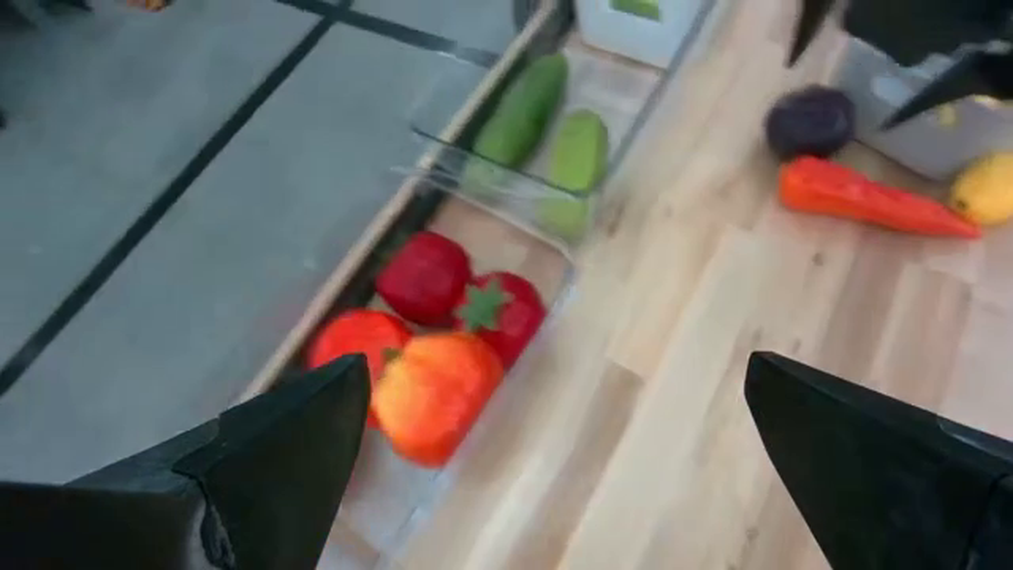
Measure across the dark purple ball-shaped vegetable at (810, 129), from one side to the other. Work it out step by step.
True size ≈ 5.2 cm
Opposite edges: (807, 88), (812, 154)
Size in pixels = sqrt((812 - 807)^2 + (154 - 88)^2) = 66 px
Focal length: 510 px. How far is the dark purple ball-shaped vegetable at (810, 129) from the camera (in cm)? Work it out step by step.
Distance from the camera = focal length * true size / size in pixels = 510 * 5.2 / 66 = 40.2 cm
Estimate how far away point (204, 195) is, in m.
1.684
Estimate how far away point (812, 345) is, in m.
0.367
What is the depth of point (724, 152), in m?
0.448
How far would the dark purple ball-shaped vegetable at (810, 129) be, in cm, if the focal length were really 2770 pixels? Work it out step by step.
Distance from the camera = focal length * true size / size in pixels = 2770 * 5.2 / 66 = 218.2 cm
